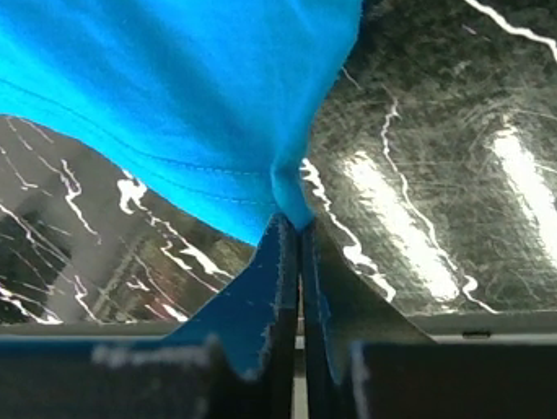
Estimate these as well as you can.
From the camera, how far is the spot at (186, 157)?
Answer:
178 mm
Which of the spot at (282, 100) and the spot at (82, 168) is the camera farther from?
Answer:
The spot at (82, 168)
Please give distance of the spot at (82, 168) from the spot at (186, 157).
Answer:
63 mm
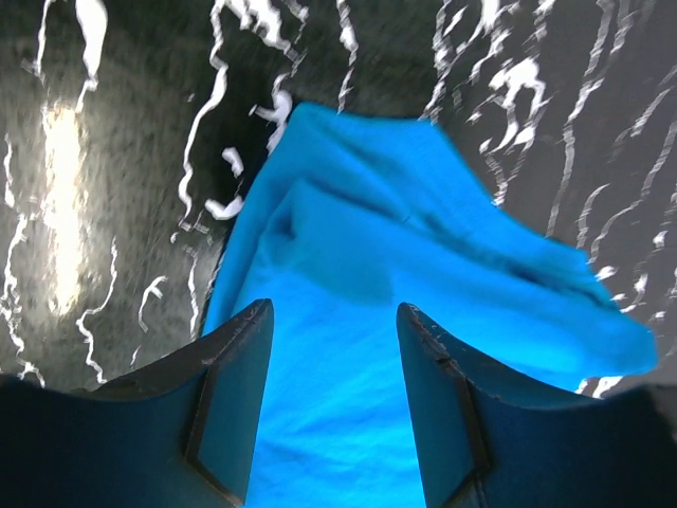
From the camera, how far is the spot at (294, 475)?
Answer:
219 mm
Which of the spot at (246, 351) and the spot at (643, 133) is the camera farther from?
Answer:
The spot at (643, 133)
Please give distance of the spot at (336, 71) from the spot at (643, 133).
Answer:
189 mm
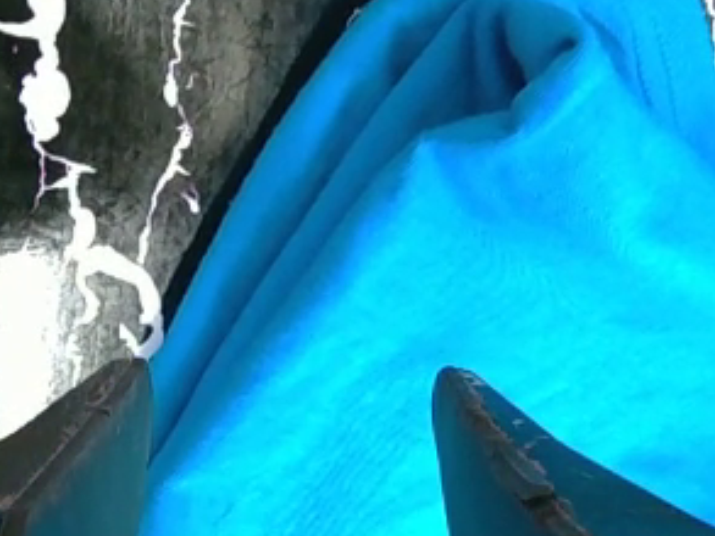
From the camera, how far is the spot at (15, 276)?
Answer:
174 mm
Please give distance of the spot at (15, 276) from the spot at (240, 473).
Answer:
58 mm
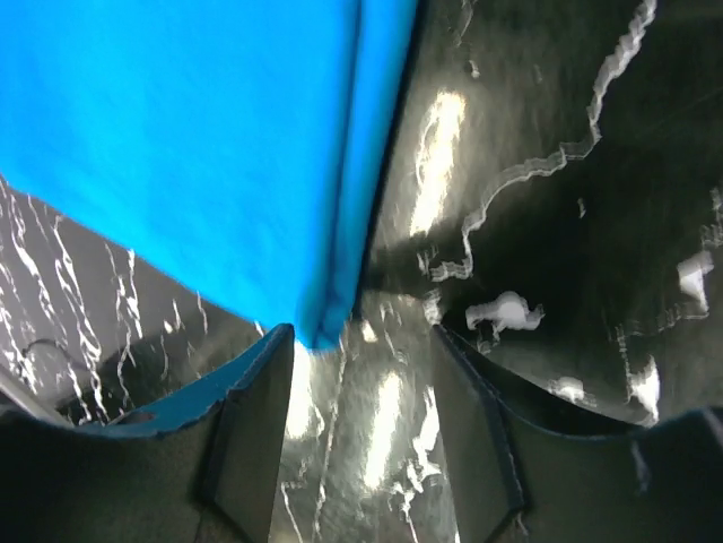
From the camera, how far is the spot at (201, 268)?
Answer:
191 mm
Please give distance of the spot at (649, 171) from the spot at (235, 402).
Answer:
106 mm
